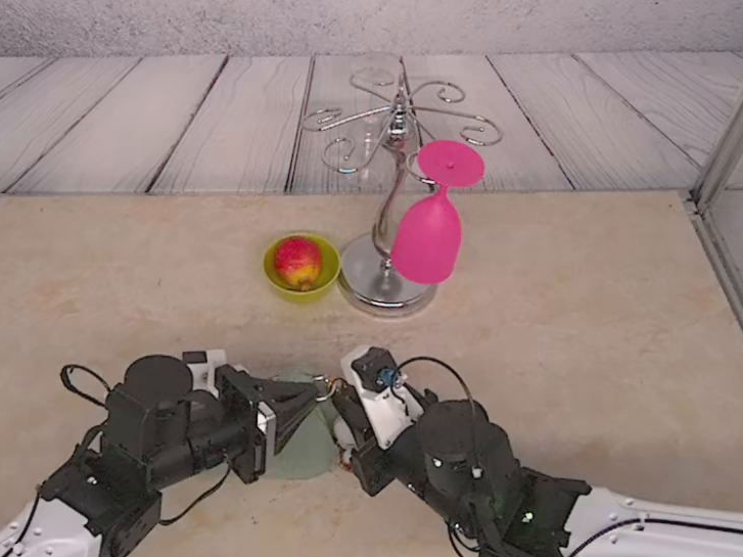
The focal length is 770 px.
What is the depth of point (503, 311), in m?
1.09
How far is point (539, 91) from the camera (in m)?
1.13
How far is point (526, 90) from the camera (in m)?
1.13
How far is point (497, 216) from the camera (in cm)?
122.2
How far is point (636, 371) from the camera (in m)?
1.03
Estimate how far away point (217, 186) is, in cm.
126.1
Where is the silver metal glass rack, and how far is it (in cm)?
(397, 109), 90.6 cm
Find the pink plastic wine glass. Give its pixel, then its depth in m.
(428, 233), 0.911 m
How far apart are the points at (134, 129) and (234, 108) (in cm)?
16.0
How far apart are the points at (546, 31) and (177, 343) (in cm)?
66.0
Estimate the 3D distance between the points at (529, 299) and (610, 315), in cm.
11.2
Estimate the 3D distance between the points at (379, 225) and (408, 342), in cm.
16.8
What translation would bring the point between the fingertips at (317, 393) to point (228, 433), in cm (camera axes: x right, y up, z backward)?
-8.2, -2.1, 8.1
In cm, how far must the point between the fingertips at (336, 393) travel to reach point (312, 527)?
19.2
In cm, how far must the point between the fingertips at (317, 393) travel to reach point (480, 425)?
20.8
